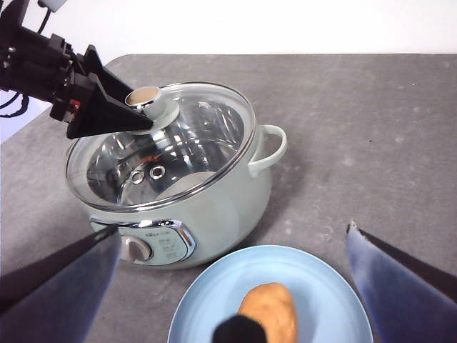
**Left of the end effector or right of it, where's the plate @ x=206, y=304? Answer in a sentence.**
To center on the plate @ x=206, y=304, the arm must translate left.

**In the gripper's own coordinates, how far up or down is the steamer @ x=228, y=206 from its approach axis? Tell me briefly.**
Go 9.4 centimetres down.

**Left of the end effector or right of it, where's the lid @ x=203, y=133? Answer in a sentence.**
To center on the lid @ x=203, y=133, the arm must translate left.

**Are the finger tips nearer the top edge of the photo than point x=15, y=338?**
Yes.

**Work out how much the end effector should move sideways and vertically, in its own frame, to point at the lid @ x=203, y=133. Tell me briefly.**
Shift 4.5 centimetres left and 5.2 centimetres down.

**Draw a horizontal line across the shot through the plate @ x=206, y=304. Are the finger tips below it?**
No.

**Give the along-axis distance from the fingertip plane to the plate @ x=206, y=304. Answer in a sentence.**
The plate @ x=206, y=304 lies ahead of the gripper tips, along the gripper axis, by 17.3 centimetres.

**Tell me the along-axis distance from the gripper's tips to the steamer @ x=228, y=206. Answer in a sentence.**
Counting only the direction the gripper points, the steamer @ x=228, y=206 is ahead of the jaw tips by 20.3 centimetres.

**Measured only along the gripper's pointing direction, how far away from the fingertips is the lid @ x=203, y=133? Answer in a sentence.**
The fingertips would draw level with the lid @ x=203, y=133 after a forward move of 36.1 centimetres.

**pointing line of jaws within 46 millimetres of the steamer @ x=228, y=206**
no

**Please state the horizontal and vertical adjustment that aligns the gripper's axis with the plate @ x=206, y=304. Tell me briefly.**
Move the gripper 3.1 centimetres left and 20.4 centimetres down.

